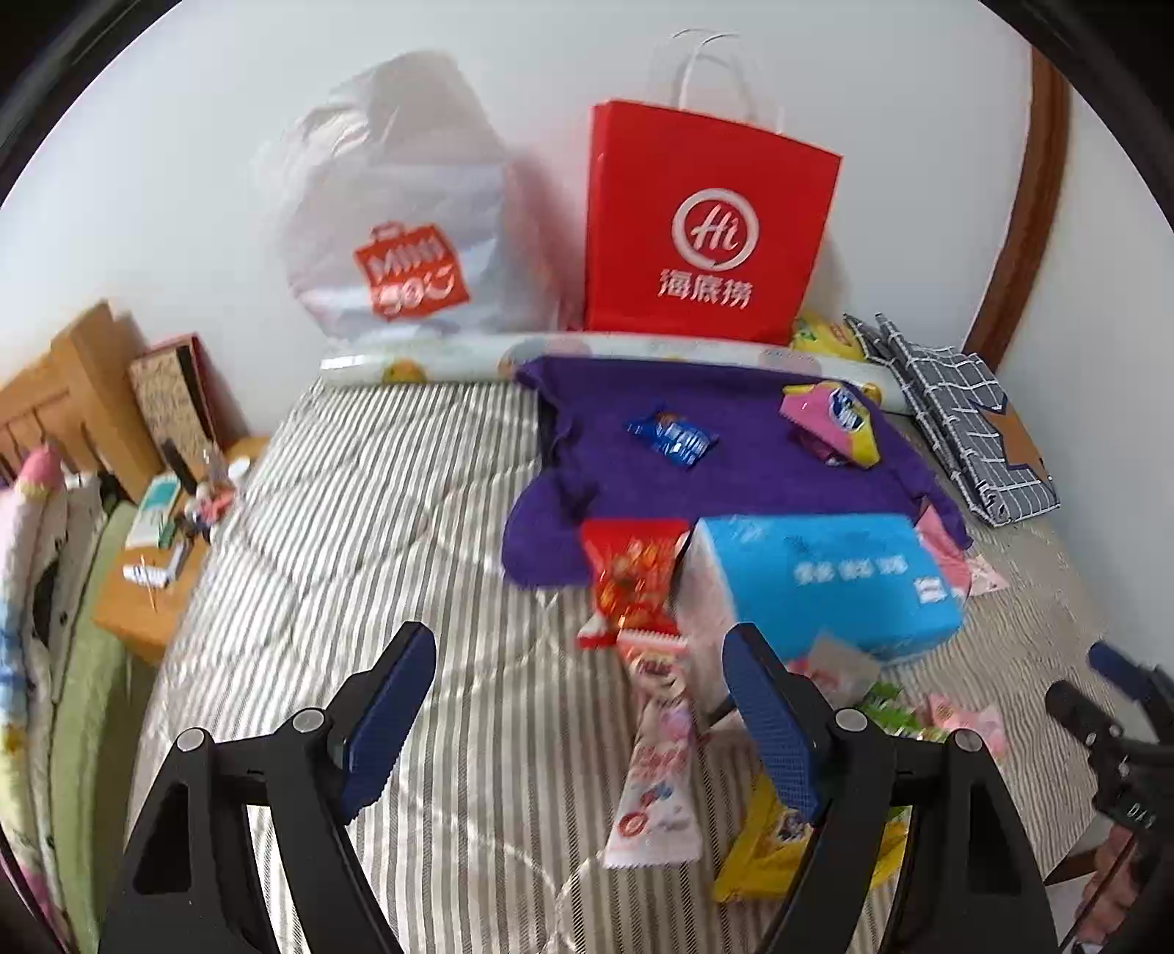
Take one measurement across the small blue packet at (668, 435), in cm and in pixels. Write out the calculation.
Physical size: about 5.6 cm
Edge pixels: (641, 420), (704, 456)
Size in pixels = sqrt((704 - 641)^2 + (456 - 420)^2) = 73 px
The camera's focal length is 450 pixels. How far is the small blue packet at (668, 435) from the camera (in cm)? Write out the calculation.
Distance from the camera = focal length * physical size / size in pixels = 450 * 5.6 / 73 = 34.5 cm
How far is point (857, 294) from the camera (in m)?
0.494
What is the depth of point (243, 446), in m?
0.584
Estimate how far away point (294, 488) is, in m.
0.294
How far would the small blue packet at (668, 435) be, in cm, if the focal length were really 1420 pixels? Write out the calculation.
Distance from the camera = focal length * physical size / size in pixels = 1420 * 5.6 / 73 = 108.9 cm
